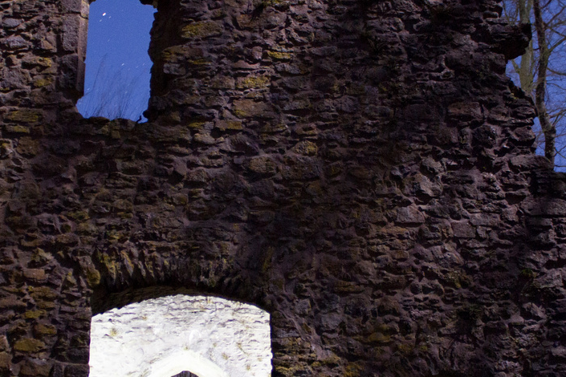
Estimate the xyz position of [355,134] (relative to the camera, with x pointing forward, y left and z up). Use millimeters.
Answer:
(7077, -651, 486)

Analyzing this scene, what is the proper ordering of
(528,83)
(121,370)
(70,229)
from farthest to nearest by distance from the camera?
1. (528,83)
2. (121,370)
3. (70,229)

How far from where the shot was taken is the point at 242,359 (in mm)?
11303

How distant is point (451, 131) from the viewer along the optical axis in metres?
7.18

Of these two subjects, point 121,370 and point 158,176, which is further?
point 121,370

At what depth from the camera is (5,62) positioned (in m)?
6.98

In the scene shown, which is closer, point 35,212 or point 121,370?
point 35,212

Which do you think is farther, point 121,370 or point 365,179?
point 121,370

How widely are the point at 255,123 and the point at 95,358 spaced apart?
5490mm

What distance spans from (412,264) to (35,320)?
3.21m

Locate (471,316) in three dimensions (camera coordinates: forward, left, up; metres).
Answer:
(6.52, -1.59, -1.09)

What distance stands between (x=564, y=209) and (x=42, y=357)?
4.68 m

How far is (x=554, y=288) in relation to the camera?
21.9 ft

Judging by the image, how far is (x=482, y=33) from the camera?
24.8 feet

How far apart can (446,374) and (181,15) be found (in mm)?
4084

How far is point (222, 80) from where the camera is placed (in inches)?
282

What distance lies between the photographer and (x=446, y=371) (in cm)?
635

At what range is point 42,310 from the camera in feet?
20.2

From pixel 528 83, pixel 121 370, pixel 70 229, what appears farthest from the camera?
pixel 528 83

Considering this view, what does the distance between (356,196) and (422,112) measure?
1057 millimetres

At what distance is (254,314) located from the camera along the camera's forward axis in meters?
11.4

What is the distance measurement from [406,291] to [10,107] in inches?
152

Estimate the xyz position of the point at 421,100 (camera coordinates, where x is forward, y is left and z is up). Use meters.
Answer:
(7.26, -1.27, 0.81)
